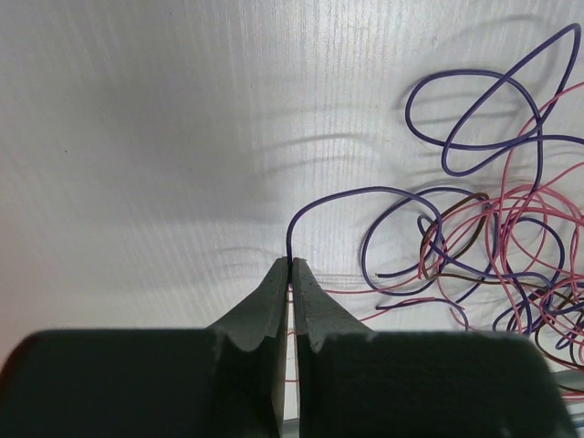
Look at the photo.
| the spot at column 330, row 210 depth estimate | 169 millimetres. |
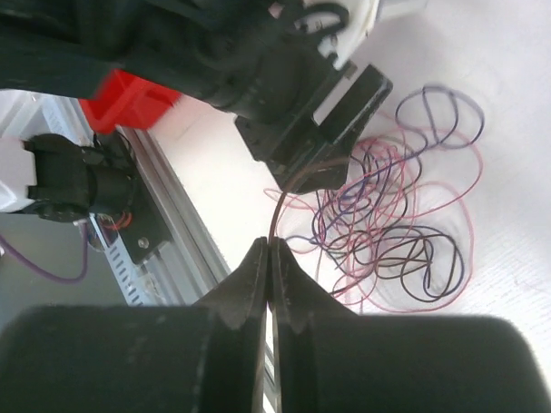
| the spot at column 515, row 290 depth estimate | 295 millimetres. |
